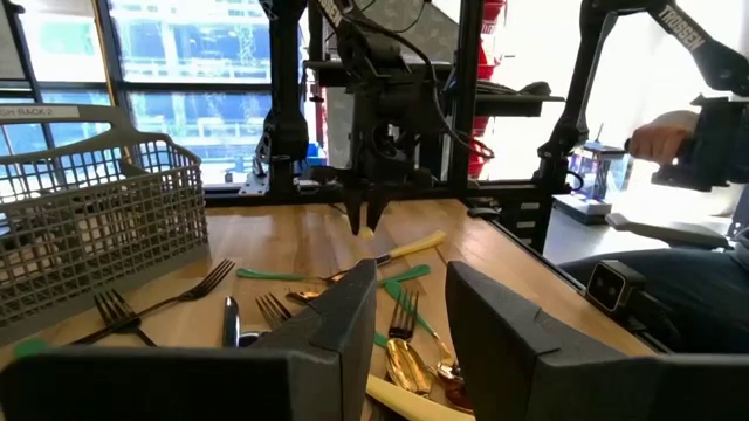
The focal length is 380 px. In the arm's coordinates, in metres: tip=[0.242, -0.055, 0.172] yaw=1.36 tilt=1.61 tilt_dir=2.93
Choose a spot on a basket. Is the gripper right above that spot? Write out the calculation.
Basket: pixel (102, 214)
Where the gripper would land: below the picture
Error right in the picture ~ -0.310 m
Error up in the picture ~ 0.288 m
Picture right, in the arm's axes = (cos(yaw), sin(yaw)) = (cos(1.36), sin(1.36)) = (0.209, 0.978)
Picture up, in the arm's axes = (-sin(yaw), cos(yaw)) = (-0.978, 0.209)
Move = error right * picture right + error up * picture up = -0.310 * (0.209, 0.978) + 0.288 * (-0.978, 0.209) = (-0.346, -0.243) m
Target = tip + move = (0.242, -0.055) + (-0.346, -0.243) = (-0.104, -0.298) m
Length of the move = sqrt((-0.346)**2 + (-0.243)**2) = 0.423 m
Lined up (within 0.02 m)? 0.423 >= 0.02, so no
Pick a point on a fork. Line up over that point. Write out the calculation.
Fork: pixel (115, 310)
Where the gripper would land: below the picture
Error right in the picture ~ -0.295 m
Error up in the picture ~ 0.257 m
Picture right, in the arm's axes = (cos(yaw), sin(yaw)) = (cos(1.36), sin(1.36)) = (0.209, 0.978)
Picture up, in the arm's axes = (-sin(yaw), cos(yaw)) = (-0.978, 0.209)
Move = error right * picture right + error up * picture up = -0.295 * (0.209, 0.978) + 0.257 * (-0.978, 0.209) = (-0.313, -0.235) m
Target = tip + move = (0.242, -0.055) + (-0.313, -0.235) = (-0.071, -0.290) m
Length of the move = sqrt((-0.313)**2 + (-0.235)**2) = 0.391 m
Lined up before moving (within 0.02 m)? 0.391 >= 0.02, so no
